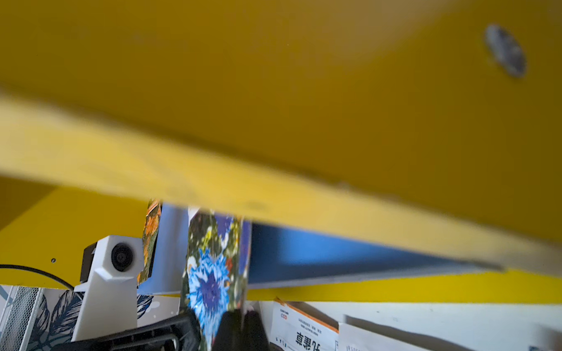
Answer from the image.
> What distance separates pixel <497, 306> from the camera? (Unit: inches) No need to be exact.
7 inches
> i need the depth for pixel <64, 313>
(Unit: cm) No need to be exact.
62 centimetres
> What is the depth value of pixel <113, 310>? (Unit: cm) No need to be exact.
20 centimetres
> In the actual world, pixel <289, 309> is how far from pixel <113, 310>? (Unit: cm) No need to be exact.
18 centimetres
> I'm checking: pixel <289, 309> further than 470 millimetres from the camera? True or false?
false
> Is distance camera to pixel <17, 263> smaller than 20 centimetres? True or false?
false
